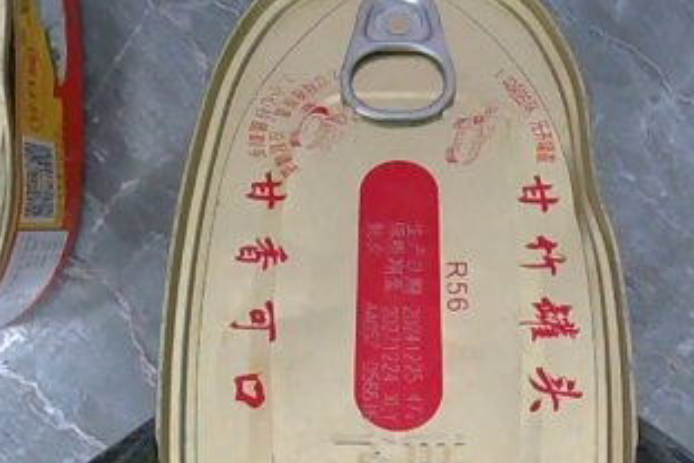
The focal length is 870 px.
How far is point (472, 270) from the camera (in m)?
0.133
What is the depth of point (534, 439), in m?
0.128
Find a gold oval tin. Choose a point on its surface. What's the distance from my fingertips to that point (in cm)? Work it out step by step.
Where the fingertips would meet: pixel (398, 439), depth: about 14.9 cm
Gold oval tin: pixel (397, 415), depth: about 12.9 cm
Forward = object depth - fingertip depth = 12.9 - 14.9 = -2.0 cm
Right of the fingertips: about 0.0 cm
Down from the fingertips: about -0.6 cm
Straight-line distance = sqrt(forward^2 + right^2 + down^2) = sqrt((-2.0)^2 + 0.0^2 + (-0.6)^2) = 2.1 cm
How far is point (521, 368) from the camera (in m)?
0.131
